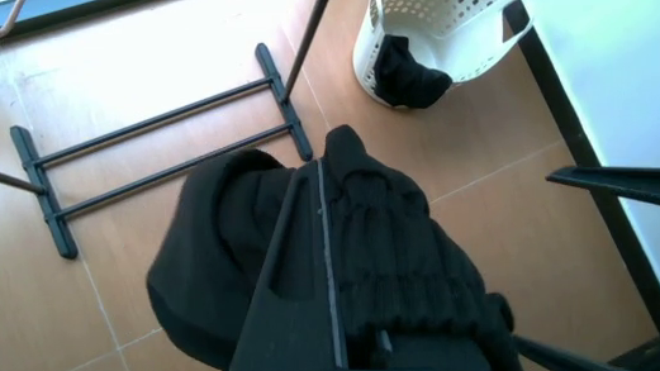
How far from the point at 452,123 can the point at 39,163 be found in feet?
4.033

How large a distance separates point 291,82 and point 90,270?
73.8 centimetres

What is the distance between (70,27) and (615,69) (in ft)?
5.149

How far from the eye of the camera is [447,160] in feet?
4.449

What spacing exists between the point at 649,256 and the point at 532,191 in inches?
16.10

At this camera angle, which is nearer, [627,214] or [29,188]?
[29,188]

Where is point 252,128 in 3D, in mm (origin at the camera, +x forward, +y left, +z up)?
(1222, 231, 170)

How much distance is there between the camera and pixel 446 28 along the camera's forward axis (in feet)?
4.365

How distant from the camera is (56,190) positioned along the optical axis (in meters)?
1.064

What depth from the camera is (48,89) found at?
1098 millimetres

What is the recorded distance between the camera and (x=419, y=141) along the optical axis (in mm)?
1343

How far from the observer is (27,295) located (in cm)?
100.5

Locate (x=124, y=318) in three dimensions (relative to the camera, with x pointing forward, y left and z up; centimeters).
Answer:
(105.6, 54.7, -35.5)

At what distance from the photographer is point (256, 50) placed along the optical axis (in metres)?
1.255

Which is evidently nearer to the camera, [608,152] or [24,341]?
[24,341]

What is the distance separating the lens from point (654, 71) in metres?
1.146

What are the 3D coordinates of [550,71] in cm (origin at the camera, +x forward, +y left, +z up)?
(141.9, -72.9, 37.9)

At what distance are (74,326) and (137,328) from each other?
0.159 meters

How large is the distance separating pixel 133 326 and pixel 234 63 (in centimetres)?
80.0

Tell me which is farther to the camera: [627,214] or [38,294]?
[627,214]

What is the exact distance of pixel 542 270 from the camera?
1386mm
